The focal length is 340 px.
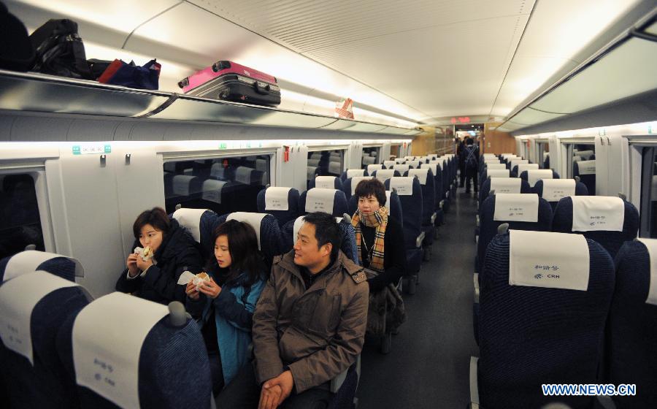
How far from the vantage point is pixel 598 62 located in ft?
7.14

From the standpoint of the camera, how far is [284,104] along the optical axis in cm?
558

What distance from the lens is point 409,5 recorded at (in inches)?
97.7

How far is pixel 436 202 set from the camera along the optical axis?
6.77 meters

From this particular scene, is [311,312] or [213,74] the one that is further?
[213,74]

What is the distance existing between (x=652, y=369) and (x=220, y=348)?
2.11 metres

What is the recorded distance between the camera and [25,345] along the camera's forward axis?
1182mm

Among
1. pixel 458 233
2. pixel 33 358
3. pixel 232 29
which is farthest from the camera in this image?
pixel 458 233

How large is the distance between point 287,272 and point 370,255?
1.14 meters

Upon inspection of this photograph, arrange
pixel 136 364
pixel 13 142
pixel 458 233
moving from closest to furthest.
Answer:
pixel 136 364 → pixel 13 142 → pixel 458 233

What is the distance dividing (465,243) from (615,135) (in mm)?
2891

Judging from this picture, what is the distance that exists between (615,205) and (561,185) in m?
1.42

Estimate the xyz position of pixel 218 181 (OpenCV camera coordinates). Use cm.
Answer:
(-178, -37, 556)

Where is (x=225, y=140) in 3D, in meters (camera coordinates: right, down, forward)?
(-1.38, -0.85, 4.58)

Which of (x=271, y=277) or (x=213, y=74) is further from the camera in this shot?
(x=213, y=74)

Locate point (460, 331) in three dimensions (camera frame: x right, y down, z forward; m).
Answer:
(1.34, 1.28, 3.47)

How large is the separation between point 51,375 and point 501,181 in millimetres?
4725

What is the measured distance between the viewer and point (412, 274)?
4172 mm

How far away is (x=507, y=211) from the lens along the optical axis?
10.6ft

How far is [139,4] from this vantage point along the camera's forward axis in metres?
2.19

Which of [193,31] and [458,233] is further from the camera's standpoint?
[458,233]

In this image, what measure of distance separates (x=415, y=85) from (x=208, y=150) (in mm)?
3862

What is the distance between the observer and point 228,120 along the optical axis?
377 cm
